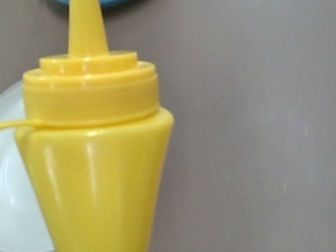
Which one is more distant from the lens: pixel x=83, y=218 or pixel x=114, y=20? pixel x=114, y=20
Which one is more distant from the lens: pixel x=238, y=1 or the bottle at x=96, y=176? pixel x=238, y=1
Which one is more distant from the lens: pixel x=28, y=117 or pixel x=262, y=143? pixel x=262, y=143
